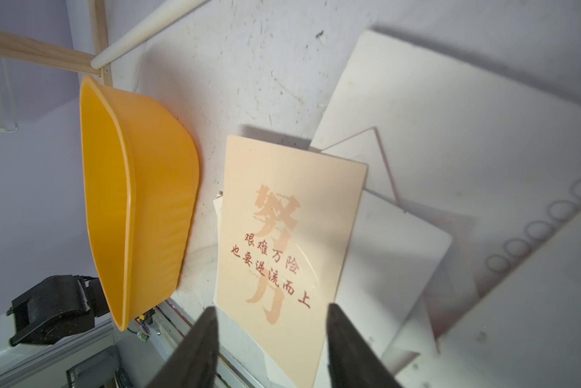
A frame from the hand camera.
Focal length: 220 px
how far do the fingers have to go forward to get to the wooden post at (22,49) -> roughly 10.7 in
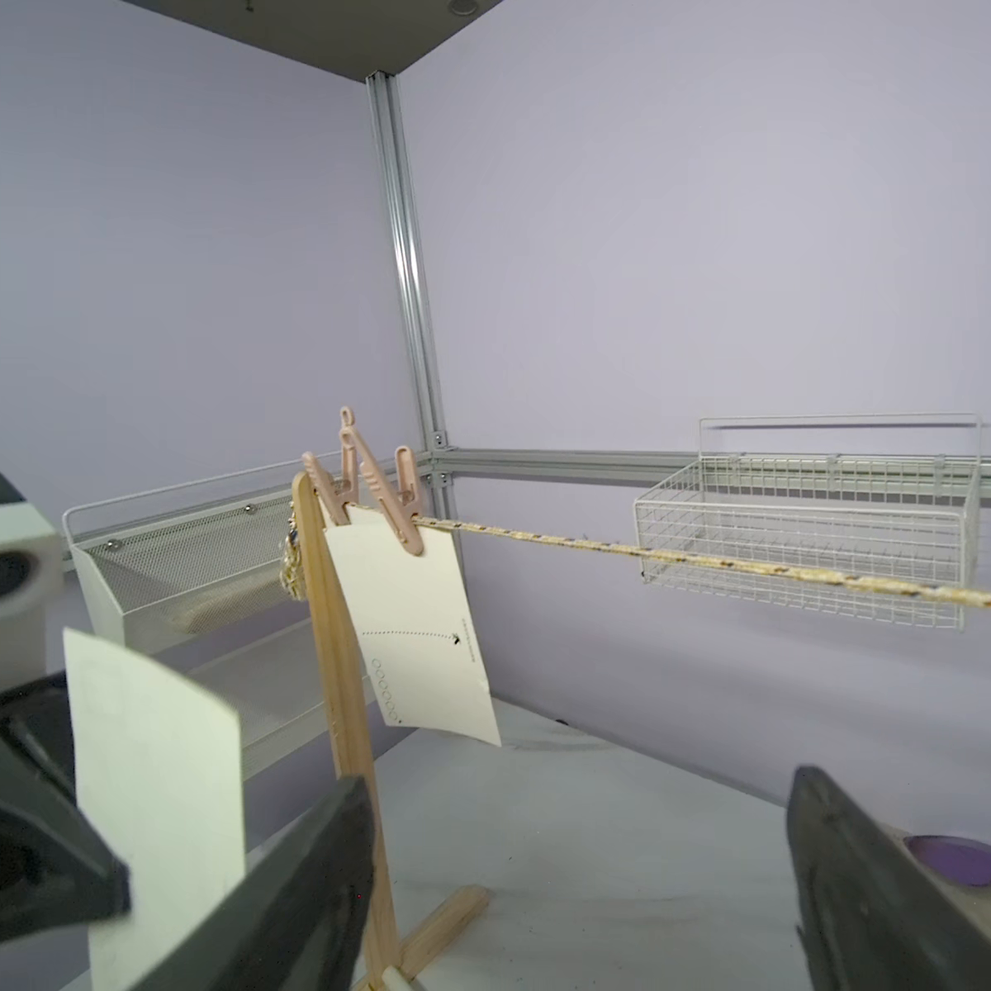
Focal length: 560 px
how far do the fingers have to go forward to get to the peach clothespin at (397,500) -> roughly 8.5 in
